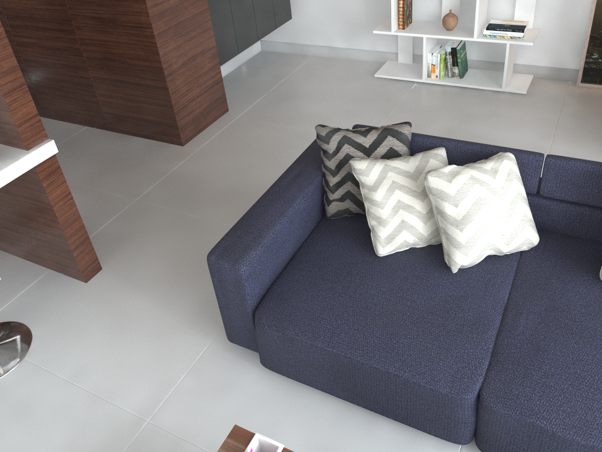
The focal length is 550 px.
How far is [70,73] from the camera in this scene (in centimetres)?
383

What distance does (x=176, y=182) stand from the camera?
3.37m

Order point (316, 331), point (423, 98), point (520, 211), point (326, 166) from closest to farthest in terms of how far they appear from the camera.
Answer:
1. point (316, 331)
2. point (520, 211)
3. point (326, 166)
4. point (423, 98)

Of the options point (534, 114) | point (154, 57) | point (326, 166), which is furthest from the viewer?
point (534, 114)

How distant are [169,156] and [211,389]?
1.89m

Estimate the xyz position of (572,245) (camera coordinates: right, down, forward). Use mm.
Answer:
(1060, 77, 2140)

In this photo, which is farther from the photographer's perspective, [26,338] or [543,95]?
[543,95]

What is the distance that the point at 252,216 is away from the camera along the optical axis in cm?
217

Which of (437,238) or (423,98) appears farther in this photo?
(423,98)

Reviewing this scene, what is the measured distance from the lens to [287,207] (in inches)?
86.3

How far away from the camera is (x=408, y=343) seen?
73.3 inches

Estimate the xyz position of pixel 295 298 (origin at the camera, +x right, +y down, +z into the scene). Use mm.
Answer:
(-22, 270, 2068)

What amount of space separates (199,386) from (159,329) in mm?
375

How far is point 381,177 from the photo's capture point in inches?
85.7

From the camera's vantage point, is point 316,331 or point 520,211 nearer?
point 316,331

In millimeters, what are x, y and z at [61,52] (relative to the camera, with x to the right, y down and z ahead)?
(-1673, -1206, 3739)

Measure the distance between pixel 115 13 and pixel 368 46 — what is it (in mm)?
2103

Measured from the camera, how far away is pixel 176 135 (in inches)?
145

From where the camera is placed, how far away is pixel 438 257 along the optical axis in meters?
2.14

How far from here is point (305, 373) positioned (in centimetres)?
205

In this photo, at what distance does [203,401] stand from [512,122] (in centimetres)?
260

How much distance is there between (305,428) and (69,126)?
3148mm

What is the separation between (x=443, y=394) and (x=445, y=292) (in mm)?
406
